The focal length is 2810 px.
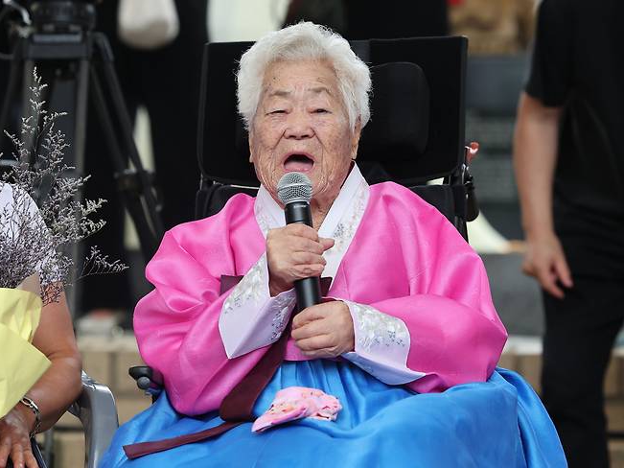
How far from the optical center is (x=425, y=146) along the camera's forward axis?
5598mm

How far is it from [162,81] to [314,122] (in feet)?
10.3

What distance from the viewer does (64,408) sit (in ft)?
15.4

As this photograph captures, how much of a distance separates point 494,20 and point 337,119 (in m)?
6.03

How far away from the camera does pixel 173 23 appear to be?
24.7 feet

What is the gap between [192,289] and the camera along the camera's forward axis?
4.97 m

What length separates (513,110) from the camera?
10.2 m

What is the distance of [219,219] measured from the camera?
5203 mm

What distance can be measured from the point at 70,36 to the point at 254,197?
36.9 inches

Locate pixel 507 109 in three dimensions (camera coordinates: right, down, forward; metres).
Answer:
(0.71, -0.45, 10.20)

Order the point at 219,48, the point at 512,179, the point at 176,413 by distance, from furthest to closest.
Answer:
the point at 512,179
the point at 219,48
the point at 176,413

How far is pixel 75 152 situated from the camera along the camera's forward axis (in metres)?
6.30

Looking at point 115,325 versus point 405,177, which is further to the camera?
point 115,325

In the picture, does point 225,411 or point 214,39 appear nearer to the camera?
point 225,411

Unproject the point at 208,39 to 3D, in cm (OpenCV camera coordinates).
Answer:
(-31, -57, 828)

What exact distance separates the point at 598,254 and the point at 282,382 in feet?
6.97

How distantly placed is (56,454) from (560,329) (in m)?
1.53

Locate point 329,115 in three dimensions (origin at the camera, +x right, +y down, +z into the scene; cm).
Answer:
(3, -21, 499)

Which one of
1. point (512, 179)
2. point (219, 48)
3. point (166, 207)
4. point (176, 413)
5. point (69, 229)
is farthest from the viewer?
point (512, 179)

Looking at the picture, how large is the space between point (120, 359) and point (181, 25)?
1.00m

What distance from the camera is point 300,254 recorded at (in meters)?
4.44

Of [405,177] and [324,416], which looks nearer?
[324,416]

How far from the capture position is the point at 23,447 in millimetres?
4355
